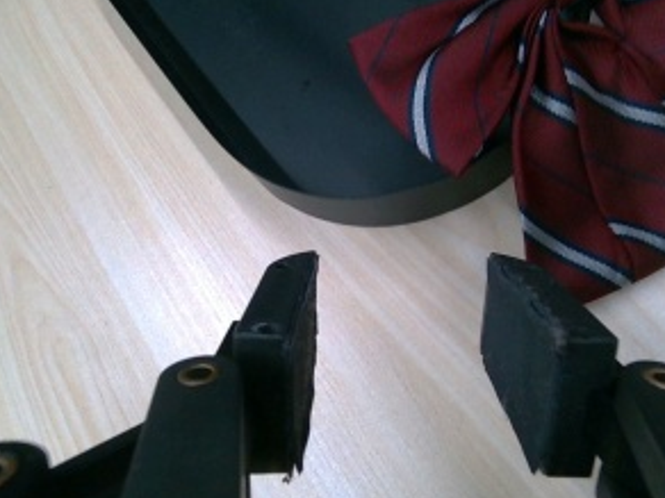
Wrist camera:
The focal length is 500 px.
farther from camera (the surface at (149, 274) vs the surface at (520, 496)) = The surface at (149, 274).
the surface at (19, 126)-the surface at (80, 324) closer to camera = The surface at (80, 324).
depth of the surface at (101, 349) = 0.213 metres.
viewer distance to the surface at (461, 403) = 0.166 metres.
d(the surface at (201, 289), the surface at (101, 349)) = 0.051 metres.
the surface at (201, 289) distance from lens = 0.207 metres.
